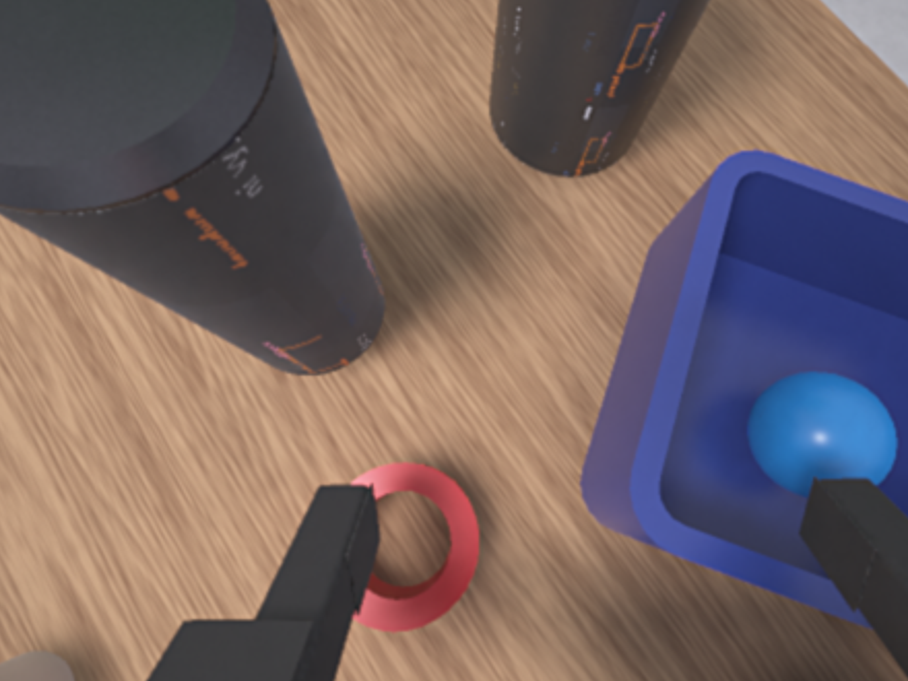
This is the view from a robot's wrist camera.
(1) Give me the range from the camera to the can near (x=593, y=38). Use a full sentence.
Solution: The can near (x=593, y=38) has a depth from the camera of 14.9 cm.
(2) How far left or right of the fingertips is the bin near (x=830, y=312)? Use a full sentence.
Solution: The TCP must translate sideways to align with the bin, by 11.2 cm to the right.
(3) The roll of tape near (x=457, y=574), left of the hand or right of it? Use a full sentence.
Solution: Relative to the gripper, the roll of tape is on the left.
